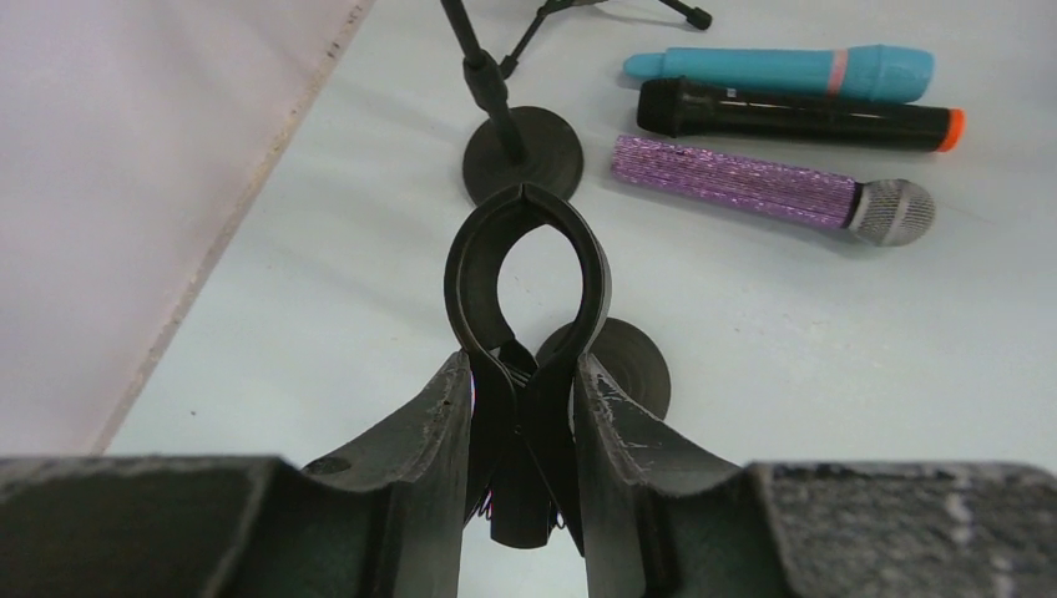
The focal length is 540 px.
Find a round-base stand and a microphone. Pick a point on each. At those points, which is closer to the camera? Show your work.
Round-base stand: at (552, 167), depth ~ 46.6 cm
Microphone: at (883, 208), depth ~ 38.0 cm
Comparison: 38.0 < 46.6
Closer: microphone
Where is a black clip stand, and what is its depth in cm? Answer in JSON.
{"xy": [522, 148], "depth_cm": 45.5}
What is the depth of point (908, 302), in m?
0.40
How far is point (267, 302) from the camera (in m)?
0.51
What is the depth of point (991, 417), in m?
0.38
